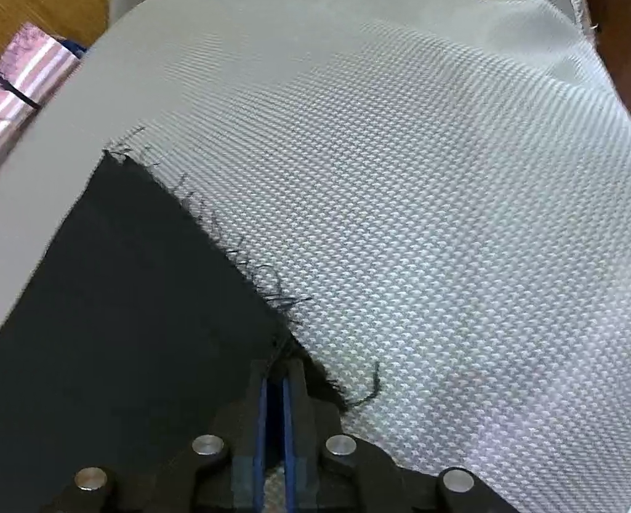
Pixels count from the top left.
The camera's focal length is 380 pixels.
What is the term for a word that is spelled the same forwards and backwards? A word that is spelled the same forwards and backwards is called a palindrome.
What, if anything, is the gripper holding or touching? A black cloth with frayed edges
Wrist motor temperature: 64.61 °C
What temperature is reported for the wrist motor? 64.61 °C
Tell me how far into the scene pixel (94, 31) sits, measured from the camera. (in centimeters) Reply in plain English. 46.0cm or so.
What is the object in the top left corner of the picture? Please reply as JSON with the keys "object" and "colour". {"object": "striped item with a dark cord or strap", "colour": "pink and white"}
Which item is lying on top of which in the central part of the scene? The black cloth is lying on the silvery-grey textured fabric.
